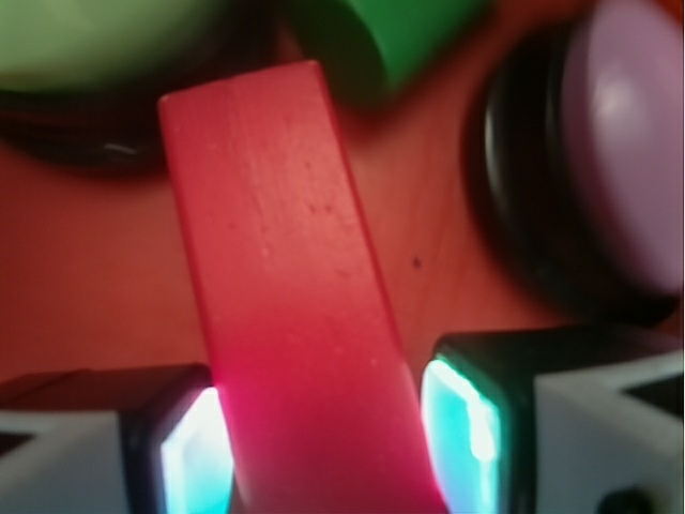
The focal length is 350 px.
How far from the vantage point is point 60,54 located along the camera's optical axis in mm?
64

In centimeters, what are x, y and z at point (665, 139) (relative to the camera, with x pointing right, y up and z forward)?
(6.7, 2.4, 6.2)

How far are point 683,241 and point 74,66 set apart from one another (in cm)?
12.8

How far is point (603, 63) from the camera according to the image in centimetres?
6.2

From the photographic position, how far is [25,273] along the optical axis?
0.085m

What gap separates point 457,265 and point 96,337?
95mm

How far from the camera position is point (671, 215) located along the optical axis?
0.063 metres

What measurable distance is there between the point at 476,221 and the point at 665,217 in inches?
1.65

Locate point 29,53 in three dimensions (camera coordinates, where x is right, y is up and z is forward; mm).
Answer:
(-59, 42, 62)

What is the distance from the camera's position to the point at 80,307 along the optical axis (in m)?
0.086

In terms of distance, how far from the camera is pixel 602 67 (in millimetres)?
62

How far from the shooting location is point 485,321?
0.095 m

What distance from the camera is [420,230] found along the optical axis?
9.5 centimetres

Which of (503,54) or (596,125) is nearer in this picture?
(596,125)

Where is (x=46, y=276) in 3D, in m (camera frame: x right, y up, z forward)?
(-0.071, -0.004, 0.085)

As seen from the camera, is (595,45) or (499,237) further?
(499,237)

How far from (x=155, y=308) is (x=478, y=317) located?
0.085 m

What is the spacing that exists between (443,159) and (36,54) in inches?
3.84

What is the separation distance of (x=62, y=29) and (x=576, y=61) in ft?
0.331

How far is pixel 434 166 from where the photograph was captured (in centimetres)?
9.7

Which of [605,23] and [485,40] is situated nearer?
[605,23]
